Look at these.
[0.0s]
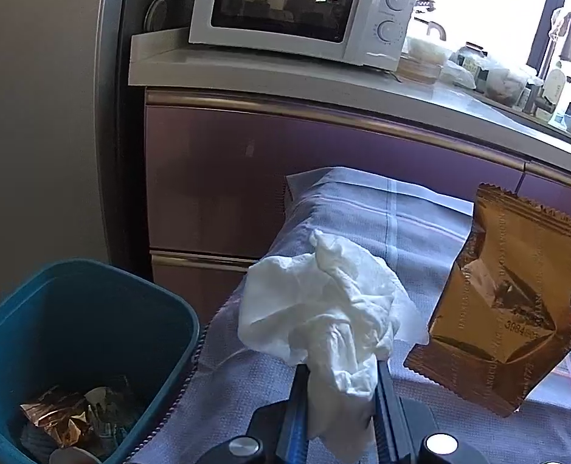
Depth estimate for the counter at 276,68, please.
About 58.1 cm.
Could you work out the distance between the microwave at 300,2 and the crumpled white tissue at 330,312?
About 74.4 cm.
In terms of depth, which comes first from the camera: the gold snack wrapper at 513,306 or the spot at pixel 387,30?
The gold snack wrapper at 513,306.
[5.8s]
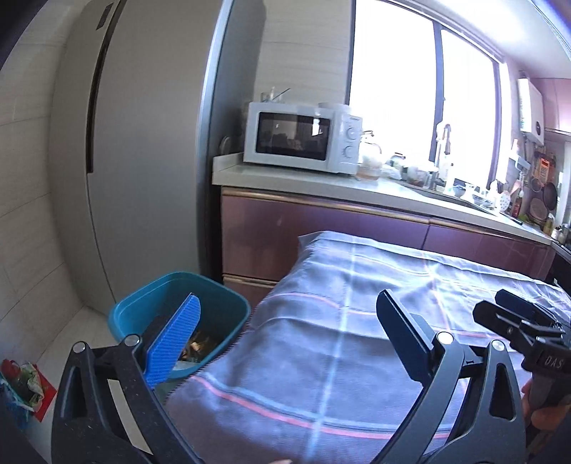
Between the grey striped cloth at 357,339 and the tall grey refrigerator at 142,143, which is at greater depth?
The tall grey refrigerator.
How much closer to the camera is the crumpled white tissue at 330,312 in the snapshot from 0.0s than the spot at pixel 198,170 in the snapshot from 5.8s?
45.0 cm.
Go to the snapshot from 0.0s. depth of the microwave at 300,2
About 66.7 cm.
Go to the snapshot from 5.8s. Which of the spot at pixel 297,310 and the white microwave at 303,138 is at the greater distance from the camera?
The white microwave at 303,138.
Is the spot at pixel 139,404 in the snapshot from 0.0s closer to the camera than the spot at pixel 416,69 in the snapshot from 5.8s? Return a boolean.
True
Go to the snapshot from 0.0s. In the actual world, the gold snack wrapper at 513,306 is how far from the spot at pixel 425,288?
About 11.8 cm.
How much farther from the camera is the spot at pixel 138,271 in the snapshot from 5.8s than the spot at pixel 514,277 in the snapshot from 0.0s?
53.5 cm.
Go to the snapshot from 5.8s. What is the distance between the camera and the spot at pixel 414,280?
About 33.9 cm.
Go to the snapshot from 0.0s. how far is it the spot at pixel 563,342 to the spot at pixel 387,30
About 74.4 cm.
